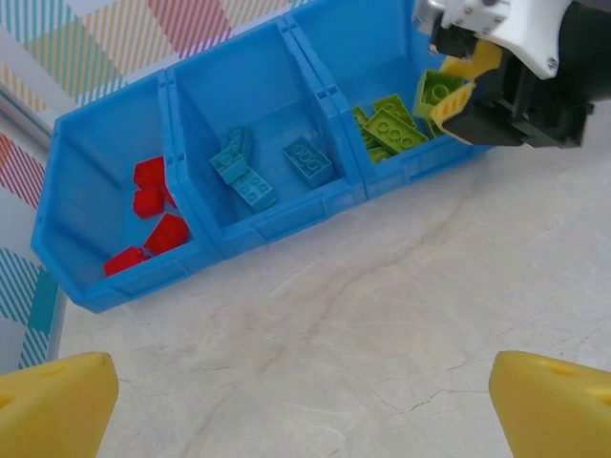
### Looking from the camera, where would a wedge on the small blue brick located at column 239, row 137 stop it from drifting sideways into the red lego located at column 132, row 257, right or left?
left

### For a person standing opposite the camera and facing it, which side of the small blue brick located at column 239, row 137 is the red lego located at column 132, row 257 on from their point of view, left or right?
right

